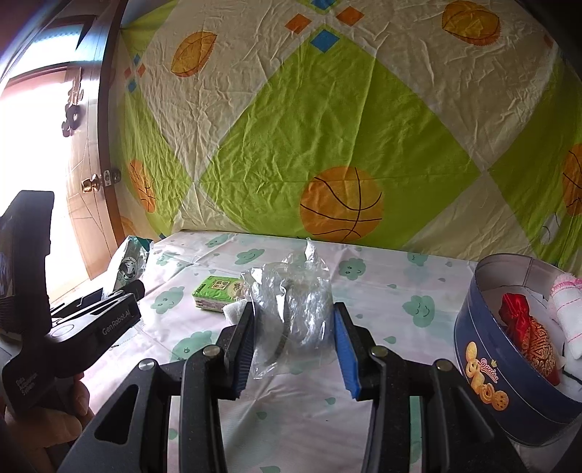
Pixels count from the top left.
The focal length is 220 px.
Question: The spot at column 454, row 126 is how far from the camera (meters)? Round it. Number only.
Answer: 0.23

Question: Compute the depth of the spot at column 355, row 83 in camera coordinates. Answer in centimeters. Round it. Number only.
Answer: 26

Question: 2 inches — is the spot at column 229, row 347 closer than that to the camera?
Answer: No.

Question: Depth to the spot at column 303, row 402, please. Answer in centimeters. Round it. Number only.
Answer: 15

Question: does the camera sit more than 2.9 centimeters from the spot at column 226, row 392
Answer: Yes.

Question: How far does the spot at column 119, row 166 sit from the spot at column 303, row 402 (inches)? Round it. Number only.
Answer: 32

